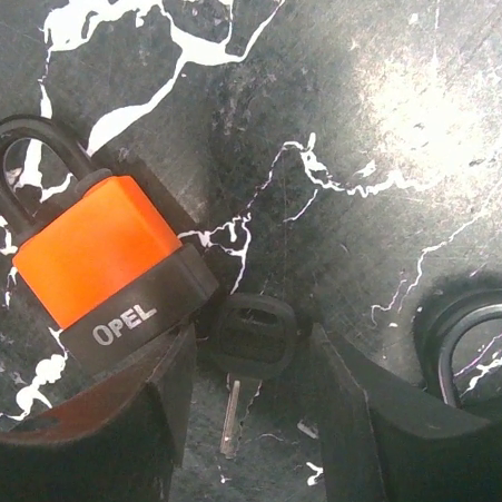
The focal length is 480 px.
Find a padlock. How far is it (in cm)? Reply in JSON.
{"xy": [118, 281], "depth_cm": 12.9}
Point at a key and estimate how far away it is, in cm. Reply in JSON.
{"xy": [253, 338], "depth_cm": 14.8}
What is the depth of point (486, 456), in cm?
4.3
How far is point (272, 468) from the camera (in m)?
0.172
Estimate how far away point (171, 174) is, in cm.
14.0
